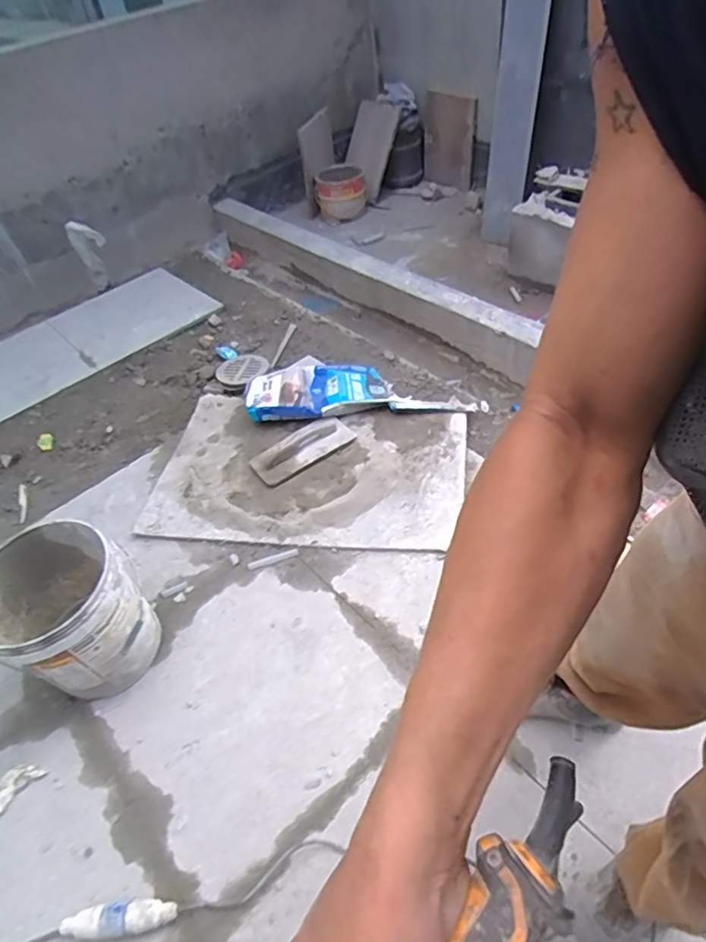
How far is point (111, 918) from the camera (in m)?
0.94
